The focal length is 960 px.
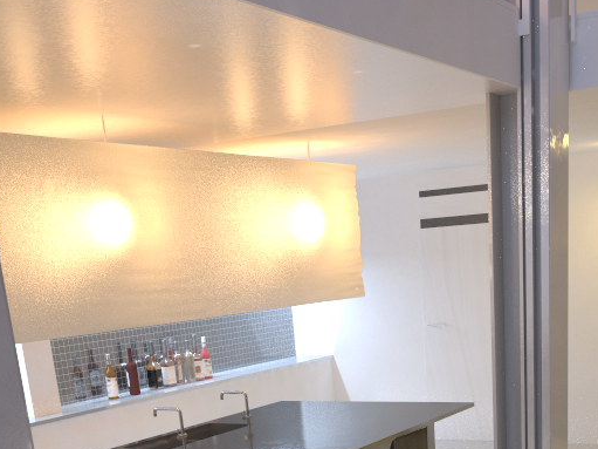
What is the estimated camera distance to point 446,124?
10.3ft

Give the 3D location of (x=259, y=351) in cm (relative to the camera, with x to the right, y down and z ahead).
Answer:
(-20, 59, 489)

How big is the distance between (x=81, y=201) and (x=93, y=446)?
1.47 m

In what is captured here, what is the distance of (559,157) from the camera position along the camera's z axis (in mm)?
2561

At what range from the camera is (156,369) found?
4078 millimetres

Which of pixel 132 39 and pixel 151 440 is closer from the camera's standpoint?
pixel 132 39

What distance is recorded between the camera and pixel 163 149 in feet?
8.73

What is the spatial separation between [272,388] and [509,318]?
84.8 inches

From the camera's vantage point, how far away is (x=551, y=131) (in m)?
2.51

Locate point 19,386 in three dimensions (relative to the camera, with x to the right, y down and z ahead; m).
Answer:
(-0.29, 0.16, 1.04)

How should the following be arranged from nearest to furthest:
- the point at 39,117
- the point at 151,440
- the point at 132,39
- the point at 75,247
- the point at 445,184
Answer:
the point at 132,39 → the point at 75,247 → the point at 39,117 → the point at 151,440 → the point at 445,184

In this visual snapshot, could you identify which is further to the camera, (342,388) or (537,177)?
(342,388)

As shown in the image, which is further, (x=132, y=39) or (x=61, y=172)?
(x=61, y=172)

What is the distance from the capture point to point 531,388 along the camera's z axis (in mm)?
2499

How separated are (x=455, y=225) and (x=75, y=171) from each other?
2609 mm

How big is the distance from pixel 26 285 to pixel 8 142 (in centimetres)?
28

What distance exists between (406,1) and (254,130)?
101 cm

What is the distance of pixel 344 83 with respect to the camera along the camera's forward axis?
233cm

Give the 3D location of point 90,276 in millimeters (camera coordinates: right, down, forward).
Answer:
(-483, 121, 2383)

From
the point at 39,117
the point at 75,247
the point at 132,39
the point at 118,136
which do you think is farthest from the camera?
the point at 118,136

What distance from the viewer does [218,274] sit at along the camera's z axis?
2791mm

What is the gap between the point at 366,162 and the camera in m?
4.13

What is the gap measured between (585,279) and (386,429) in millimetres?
1771
